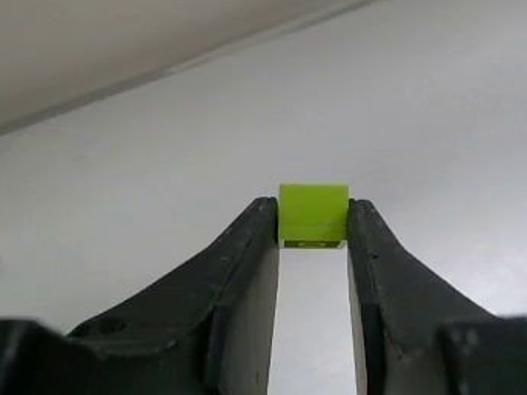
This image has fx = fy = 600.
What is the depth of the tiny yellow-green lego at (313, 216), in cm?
14.3
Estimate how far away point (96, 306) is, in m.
0.46
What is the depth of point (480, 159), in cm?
53.1
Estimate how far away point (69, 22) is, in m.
0.55
